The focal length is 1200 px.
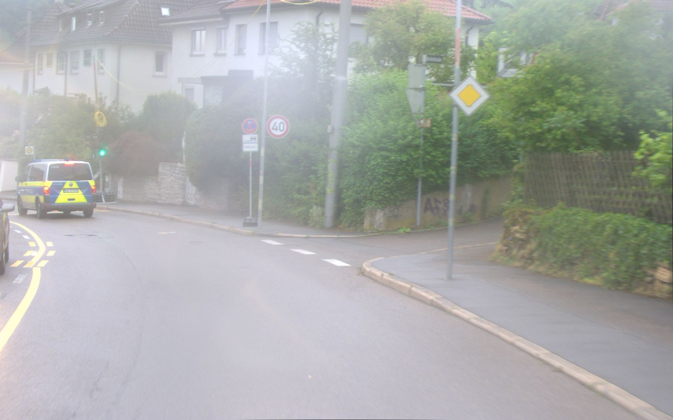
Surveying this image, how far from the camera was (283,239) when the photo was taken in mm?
27998

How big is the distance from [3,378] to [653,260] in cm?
888

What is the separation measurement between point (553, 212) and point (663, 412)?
38.0ft

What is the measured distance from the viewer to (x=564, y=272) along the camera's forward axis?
1798 centimetres

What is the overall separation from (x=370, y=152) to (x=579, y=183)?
11.4 meters

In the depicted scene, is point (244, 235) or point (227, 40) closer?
point (244, 235)

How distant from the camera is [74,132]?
59.9 m

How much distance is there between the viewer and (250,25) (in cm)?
5465

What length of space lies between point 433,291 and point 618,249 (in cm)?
272

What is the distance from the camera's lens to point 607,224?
55.4 ft

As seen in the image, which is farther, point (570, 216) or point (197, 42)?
point (197, 42)

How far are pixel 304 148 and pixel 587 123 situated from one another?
18.3m

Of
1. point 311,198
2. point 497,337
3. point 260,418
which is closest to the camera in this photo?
point 260,418

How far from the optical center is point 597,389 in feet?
28.9

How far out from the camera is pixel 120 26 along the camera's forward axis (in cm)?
6992

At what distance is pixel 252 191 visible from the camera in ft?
134

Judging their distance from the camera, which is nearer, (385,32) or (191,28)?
(385,32)

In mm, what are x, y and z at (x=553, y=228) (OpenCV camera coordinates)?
(3444, 351, 18820)

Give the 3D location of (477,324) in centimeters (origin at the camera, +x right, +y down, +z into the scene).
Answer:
(151, 125, 1270)

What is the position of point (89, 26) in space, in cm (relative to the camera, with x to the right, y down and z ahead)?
(-1609, -1168, 7878)

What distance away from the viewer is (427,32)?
43.7m

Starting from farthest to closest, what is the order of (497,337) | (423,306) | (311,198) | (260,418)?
(311,198) → (423,306) → (497,337) → (260,418)

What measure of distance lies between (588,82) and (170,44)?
175ft
